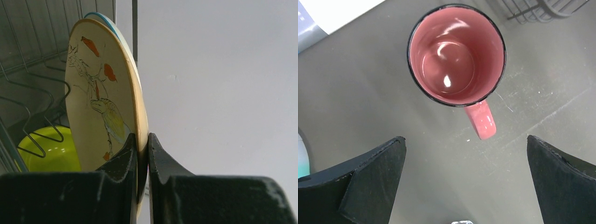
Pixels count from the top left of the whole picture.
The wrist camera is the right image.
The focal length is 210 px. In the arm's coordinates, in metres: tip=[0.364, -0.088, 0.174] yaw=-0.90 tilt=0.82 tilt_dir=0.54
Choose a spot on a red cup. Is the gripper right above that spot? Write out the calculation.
Red cup: at (457, 55)
Where the gripper would land: (451, 120)
Error right in the image: about 0.008 m
Error up in the image: about 0.092 m
Image right, in the arm's axes = (cos(yaw), sin(yaw)) = (cos(-0.90), sin(-0.90)) = (0.622, -0.783)
Image up, in the arm's axes = (-sin(yaw), cos(yaw)) = (0.783, 0.622)
Move = error right * image right + error up * image up = 0.008 * (0.622, -0.783) + 0.092 * (0.783, 0.622) = (0.077, 0.051) m
Goal = tip + move = (0.364, -0.088) + (0.077, 0.051) = (0.441, -0.037) m
Length of the move = sqrt(0.077^2 + 0.051^2) = 0.092 m
Lined up (within 0.02 m)? 0.092 >= 0.02, so no
